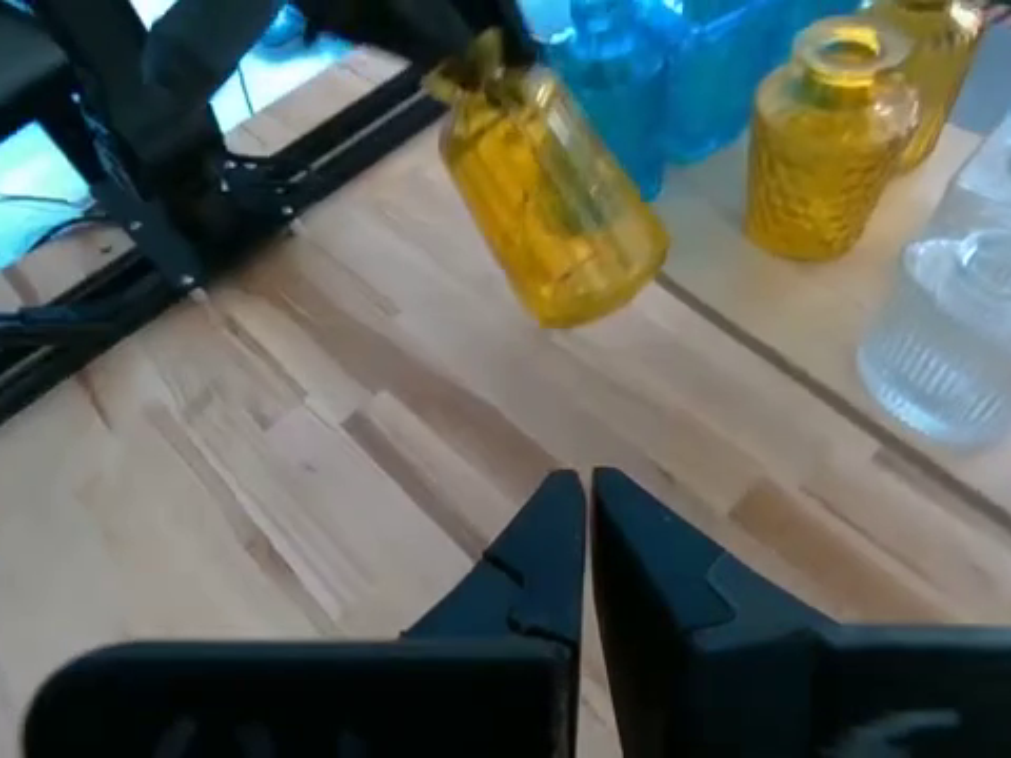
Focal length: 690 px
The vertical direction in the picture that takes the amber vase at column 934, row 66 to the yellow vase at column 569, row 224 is down.
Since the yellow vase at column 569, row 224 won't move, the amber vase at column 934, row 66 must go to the left in the image to meet it.
